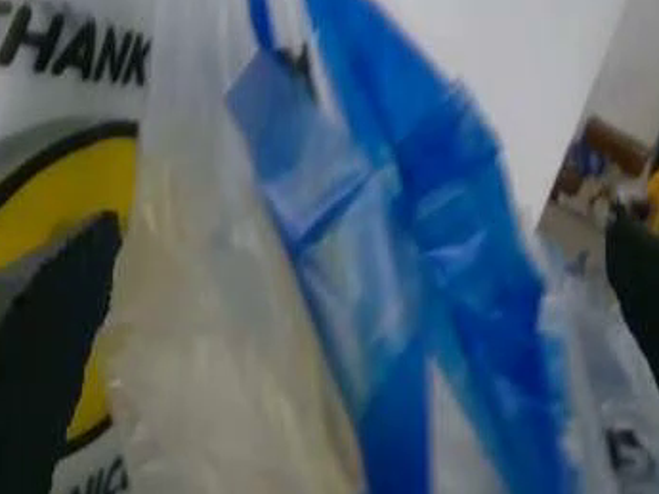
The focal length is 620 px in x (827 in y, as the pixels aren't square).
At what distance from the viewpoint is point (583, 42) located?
0.578 metres

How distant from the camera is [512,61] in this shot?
0.517m

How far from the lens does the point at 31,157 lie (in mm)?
225

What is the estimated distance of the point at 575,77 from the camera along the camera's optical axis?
595mm

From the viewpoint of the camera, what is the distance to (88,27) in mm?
233

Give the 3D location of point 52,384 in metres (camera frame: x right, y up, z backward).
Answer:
(-0.043, -0.016, -0.094)

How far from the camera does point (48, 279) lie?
9.3 cm

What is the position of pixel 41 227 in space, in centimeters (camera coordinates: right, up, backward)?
(-11.2, 0.6, -23.5)

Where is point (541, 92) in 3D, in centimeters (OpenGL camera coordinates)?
(19.0, 10.5, -56.4)

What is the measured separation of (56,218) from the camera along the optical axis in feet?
0.791

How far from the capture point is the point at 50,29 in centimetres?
21.9

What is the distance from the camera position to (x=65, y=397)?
99 mm
